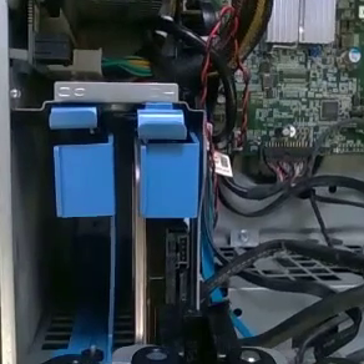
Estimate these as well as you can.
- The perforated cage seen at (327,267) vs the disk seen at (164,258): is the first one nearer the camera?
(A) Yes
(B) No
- B
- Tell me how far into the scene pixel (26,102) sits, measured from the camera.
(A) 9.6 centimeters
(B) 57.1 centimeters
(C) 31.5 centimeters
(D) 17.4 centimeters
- D
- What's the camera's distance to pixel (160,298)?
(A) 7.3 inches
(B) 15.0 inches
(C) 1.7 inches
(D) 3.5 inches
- A
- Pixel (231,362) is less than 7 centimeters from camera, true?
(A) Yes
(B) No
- B
